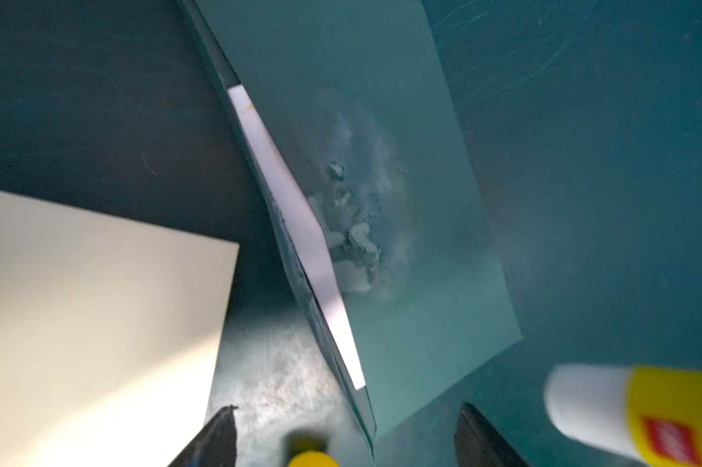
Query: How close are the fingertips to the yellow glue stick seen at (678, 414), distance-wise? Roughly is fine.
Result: 0.09 meters
